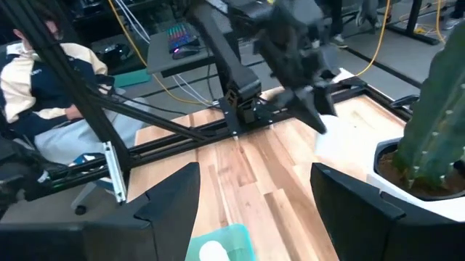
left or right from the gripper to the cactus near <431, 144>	right
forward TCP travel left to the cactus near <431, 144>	162 mm
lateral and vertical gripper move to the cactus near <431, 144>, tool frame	right 225 mm, down 59 mm
